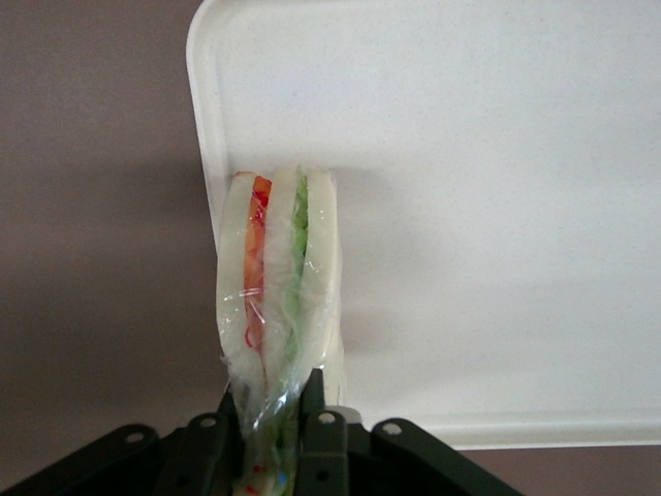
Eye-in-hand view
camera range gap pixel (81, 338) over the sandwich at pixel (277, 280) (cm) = 11.3
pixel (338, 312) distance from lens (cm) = 18.7
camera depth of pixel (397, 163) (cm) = 21.3
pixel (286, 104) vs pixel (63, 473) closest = pixel (63, 473)
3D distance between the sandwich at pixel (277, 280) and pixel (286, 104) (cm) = 10.5
